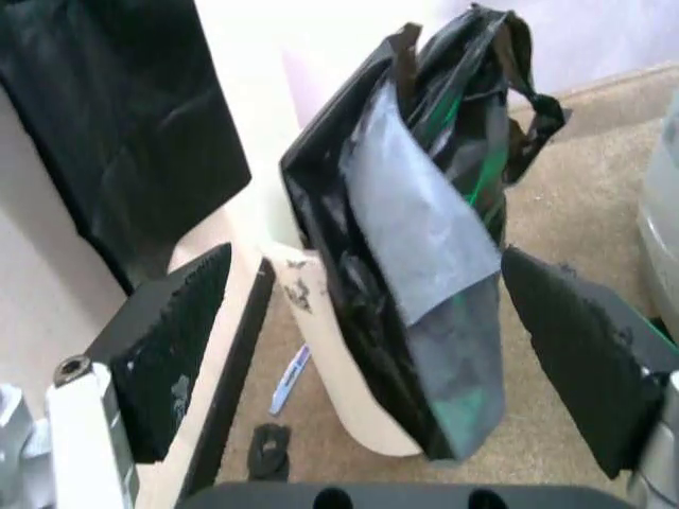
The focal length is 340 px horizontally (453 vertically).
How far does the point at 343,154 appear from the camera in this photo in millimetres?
224

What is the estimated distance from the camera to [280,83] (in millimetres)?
898

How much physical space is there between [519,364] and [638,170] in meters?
0.446

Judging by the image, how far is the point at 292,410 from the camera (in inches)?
21.13

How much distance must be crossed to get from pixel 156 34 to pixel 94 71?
0.100m

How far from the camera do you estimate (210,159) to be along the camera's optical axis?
1.558ft

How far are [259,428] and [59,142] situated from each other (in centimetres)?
38.9

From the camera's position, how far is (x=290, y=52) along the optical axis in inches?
36.32

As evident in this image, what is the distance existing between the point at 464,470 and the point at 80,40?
0.506 metres

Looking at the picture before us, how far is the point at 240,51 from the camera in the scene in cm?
69.7

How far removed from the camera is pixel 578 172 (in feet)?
2.267

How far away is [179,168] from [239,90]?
0.966 feet

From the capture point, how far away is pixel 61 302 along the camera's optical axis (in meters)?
0.303

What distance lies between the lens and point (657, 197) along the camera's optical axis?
0.431 meters

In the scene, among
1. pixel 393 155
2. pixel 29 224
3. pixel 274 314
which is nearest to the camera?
pixel 393 155

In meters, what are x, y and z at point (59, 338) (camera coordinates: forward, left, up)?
(0.300, 0.244, -0.054)

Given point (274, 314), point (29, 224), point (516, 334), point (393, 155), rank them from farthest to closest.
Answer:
point (274, 314) → point (516, 334) → point (29, 224) → point (393, 155)

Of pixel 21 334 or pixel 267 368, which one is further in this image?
pixel 267 368

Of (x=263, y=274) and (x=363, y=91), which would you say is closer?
(x=363, y=91)

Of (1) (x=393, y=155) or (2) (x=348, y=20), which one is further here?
(2) (x=348, y=20)

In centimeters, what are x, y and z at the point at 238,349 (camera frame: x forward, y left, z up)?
(58.9, 17.1, -11.8)

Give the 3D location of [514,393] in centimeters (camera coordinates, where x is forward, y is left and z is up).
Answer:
(43.4, -22.2, -13.0)

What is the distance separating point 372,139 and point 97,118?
10.07 inches
